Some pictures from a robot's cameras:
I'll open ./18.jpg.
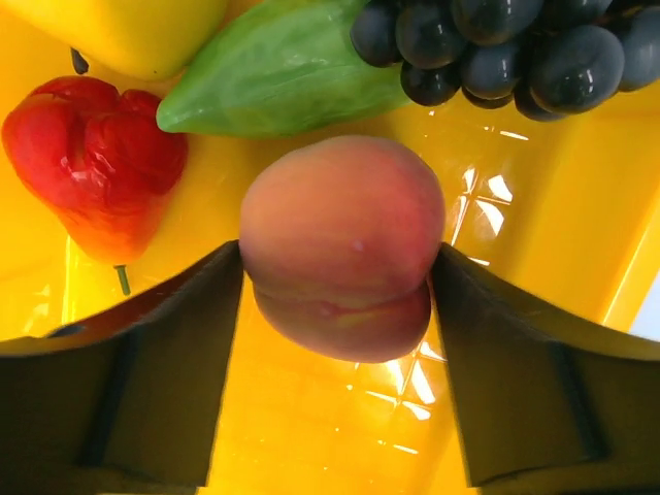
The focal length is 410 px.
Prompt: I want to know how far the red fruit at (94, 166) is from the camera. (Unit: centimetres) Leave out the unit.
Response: 14.4

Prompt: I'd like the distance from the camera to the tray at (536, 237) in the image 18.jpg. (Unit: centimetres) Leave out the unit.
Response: 18.5

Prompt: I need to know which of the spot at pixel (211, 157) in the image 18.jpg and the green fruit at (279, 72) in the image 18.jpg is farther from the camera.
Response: spot at pixel (211, 157) in the image 18.jpg

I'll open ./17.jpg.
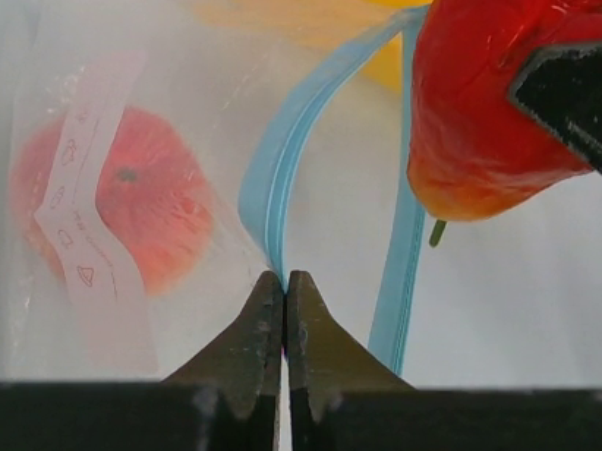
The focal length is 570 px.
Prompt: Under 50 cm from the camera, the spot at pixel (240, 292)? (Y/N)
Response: Y

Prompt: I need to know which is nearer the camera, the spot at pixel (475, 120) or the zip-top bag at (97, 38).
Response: spot at pixel (475, 120)

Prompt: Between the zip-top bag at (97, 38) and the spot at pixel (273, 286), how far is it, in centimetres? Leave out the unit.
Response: 22.3

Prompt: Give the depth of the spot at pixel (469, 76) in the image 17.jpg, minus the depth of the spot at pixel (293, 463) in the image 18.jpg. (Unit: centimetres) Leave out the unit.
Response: -10.5

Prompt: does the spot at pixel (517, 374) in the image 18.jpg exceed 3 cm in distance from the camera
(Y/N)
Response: Y

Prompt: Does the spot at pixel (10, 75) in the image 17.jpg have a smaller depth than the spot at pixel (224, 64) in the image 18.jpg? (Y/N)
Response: N

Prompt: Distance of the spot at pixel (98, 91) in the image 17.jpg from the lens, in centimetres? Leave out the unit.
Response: 28.8

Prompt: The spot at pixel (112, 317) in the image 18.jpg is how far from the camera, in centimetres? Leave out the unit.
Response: 7.9

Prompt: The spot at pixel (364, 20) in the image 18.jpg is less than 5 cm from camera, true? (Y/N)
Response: N

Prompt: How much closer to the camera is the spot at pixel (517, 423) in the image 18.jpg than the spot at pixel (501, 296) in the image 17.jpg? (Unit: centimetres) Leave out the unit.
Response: 31.3

